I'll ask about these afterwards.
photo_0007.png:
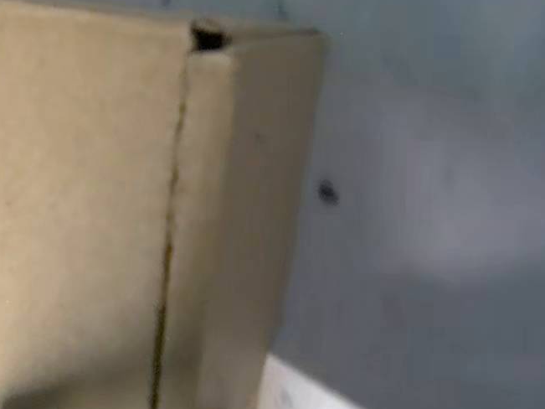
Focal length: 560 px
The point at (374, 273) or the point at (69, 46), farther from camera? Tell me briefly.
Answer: The point at (374, 273), by depth.
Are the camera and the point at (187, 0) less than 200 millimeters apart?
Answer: Yes
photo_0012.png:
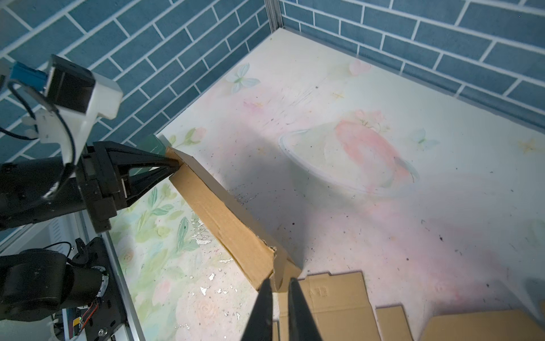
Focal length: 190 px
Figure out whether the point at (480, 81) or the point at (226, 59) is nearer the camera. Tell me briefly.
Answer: Looks like the point at (480, 81).
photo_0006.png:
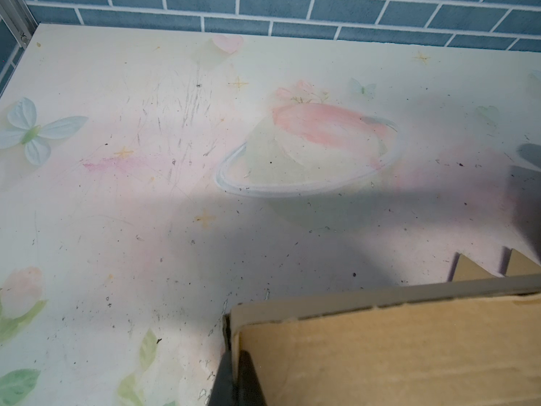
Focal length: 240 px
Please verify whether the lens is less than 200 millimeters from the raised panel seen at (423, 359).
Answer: Yes
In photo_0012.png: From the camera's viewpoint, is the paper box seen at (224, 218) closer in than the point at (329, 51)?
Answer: Yes
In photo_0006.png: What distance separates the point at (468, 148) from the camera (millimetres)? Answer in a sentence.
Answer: I'd say 402 millimeters.
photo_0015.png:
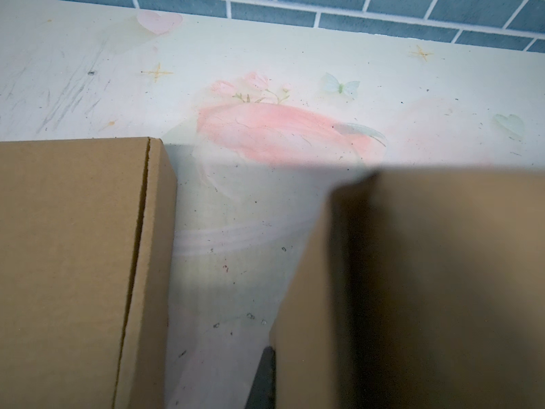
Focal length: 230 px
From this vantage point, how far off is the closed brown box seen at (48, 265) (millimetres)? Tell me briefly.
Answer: Roughly 109 millimeters.
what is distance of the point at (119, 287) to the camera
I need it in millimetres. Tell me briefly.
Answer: 106 millimeters from the camera.
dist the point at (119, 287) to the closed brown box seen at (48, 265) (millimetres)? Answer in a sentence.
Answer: They're about 36 millimeters apart.
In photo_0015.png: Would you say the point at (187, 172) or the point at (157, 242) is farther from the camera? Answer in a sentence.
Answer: The point at (187, 172) is further.
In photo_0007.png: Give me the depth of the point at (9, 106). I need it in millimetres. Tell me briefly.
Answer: Roughly 76 millimeters.
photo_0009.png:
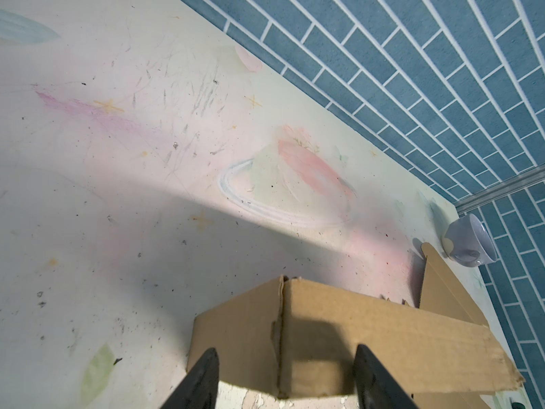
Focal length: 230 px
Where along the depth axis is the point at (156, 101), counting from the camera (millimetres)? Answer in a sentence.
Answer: It's about 281 millimeters away.
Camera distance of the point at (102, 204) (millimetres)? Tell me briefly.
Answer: 203 millimeters from the camera.
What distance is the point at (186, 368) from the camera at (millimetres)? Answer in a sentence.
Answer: The depth is 179 millimeters.
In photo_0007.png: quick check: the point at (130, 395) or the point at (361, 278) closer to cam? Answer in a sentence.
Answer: I'd say the point at (130, 395).
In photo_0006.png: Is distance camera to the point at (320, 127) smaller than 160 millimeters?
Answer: No
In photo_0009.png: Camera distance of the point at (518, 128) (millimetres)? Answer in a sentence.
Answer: The point at (518, 128) sits about 561 millimeters away.
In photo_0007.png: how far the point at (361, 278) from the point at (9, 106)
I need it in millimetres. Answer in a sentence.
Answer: My estimate is 66 millimeters.
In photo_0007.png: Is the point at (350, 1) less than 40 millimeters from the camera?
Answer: No
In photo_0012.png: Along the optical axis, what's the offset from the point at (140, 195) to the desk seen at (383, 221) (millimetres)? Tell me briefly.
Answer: Around 76 millimeters deeper.
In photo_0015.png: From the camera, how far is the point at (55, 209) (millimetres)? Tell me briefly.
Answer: 124 millimeters.
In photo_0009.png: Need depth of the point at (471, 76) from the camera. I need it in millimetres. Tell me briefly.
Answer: Roughly 474 millimeters.
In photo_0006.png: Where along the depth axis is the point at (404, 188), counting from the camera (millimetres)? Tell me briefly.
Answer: 347 millimeters from the camera.
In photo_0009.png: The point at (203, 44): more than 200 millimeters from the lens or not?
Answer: Yes
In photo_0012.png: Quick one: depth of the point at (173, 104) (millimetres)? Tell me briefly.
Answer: Maybe 597 millimeters.
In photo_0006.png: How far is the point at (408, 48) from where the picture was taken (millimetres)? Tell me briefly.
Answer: Roughly 500 millimeters from the viewpoint.
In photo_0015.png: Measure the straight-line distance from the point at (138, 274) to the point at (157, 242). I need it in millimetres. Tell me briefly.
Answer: 22 millimeters or so.
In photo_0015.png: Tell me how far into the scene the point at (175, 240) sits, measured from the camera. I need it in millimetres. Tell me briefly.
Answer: Somewhere near 163 millimeters.
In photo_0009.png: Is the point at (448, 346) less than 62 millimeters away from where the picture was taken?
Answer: No
